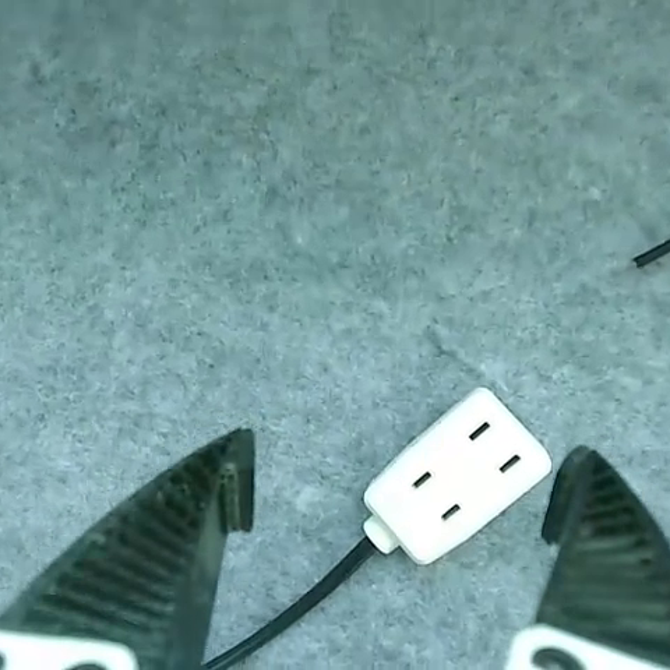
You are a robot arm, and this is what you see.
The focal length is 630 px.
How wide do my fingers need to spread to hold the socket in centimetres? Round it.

A grasp on the socket requires a jaw opening of about 3cm.

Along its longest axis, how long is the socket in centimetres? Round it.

End to end, the socket spans about 6cm.

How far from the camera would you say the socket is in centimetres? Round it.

The socket appears at a camera distance of 18cm.

